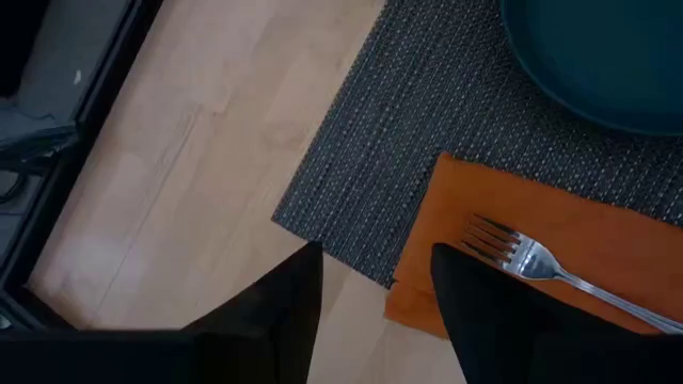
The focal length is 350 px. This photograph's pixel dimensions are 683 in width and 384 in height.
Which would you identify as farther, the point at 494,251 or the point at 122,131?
the point at 122,131

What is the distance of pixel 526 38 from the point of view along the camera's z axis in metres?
0.230

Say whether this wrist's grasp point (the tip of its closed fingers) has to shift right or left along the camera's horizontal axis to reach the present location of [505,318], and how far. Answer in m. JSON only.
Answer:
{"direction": "right", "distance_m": 0.021}

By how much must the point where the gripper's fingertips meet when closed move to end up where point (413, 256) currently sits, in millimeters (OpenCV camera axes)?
(35, 21, 116)

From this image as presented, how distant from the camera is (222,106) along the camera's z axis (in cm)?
31.0

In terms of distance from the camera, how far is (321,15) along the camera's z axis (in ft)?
0.981

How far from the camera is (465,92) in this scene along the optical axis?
0.257 m

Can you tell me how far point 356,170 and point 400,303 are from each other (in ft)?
0.341

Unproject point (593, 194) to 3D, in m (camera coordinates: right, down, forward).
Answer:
(0.165, -0.001, 0.226)

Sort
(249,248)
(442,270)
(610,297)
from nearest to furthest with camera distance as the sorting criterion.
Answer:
(442,270)
(610,297)
(249,248)

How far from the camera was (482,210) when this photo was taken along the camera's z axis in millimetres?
226

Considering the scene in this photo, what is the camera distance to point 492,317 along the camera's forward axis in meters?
0.070

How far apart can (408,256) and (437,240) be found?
0.021m

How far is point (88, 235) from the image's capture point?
1.067 ft

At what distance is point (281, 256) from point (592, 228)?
0.215 m

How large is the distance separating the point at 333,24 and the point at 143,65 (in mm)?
194

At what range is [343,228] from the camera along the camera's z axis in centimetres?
26.5

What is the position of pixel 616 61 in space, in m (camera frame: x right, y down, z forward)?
(0.179, -0.089, 0.225)

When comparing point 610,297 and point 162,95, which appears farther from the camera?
point 162,95

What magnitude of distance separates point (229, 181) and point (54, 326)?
0.694 ft

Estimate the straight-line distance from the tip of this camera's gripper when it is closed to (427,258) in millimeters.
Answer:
124

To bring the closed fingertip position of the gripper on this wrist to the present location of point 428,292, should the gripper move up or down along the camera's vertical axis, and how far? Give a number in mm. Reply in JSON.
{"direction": "down", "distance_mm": 43}

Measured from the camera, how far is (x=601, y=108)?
0.216 meters

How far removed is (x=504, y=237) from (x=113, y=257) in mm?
329

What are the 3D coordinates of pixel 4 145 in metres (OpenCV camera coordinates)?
(-0.316, -0.047, 0.318)

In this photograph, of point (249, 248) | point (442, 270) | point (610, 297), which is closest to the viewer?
point (442, 270)
